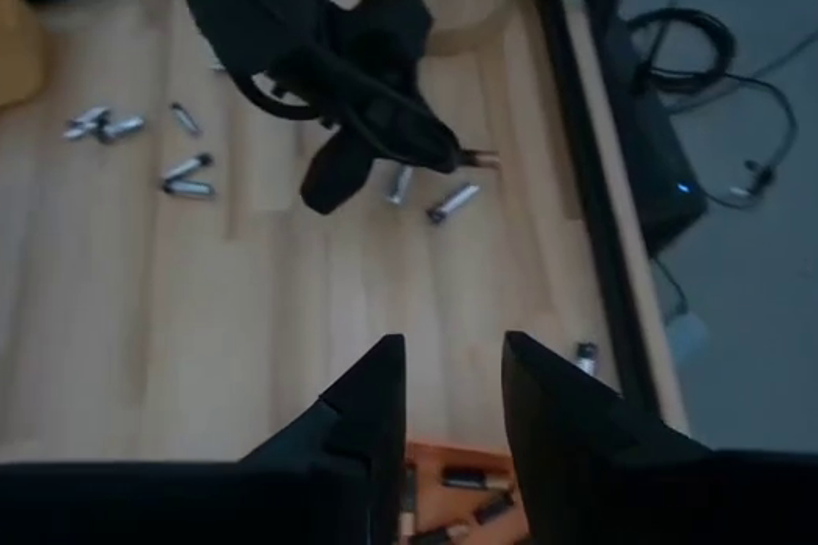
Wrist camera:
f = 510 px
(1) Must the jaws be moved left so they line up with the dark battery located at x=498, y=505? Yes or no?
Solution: No.
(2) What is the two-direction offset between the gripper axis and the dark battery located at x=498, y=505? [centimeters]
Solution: You'd move 6.5cm right and 23.2cm down.
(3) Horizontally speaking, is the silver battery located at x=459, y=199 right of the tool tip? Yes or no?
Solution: Yes.
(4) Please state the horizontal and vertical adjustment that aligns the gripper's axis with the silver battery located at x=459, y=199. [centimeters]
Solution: Go 4.7cm right and 4.7cm down.
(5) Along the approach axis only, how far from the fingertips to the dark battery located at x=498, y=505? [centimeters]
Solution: Close to 18.4cm.
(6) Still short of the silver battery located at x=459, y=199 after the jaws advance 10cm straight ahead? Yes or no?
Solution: Yes.
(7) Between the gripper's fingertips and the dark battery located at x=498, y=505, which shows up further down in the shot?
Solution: The dark battery located at x=498, y=505 is further down in the shot.
